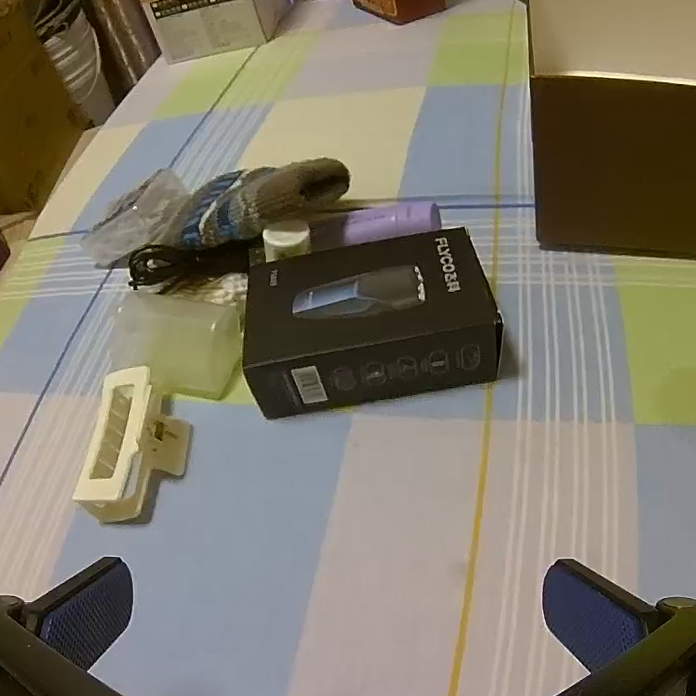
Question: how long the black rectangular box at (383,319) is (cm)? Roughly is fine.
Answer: 13

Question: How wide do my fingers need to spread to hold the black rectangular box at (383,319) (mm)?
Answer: 85

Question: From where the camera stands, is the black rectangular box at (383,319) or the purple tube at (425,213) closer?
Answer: black rectangular box

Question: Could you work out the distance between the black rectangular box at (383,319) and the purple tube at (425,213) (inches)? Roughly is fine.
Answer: 4

